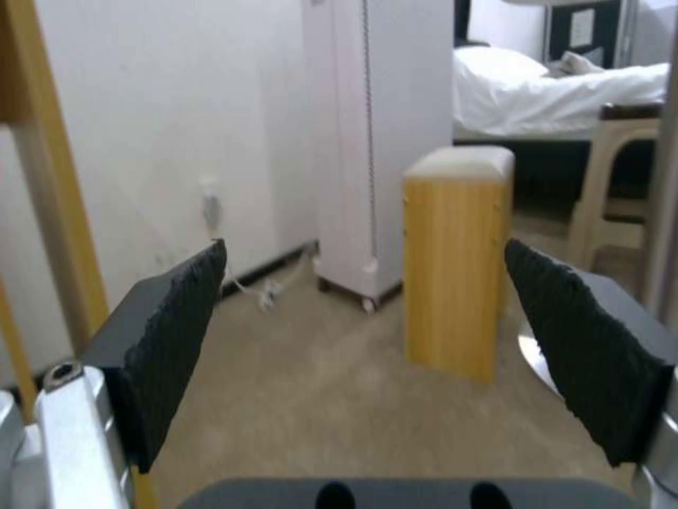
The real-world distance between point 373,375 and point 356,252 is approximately 35.8 cm.
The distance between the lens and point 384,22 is 104.5 cm.
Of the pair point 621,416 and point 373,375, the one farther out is point 373,375.
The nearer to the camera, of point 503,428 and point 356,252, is point 503,428.
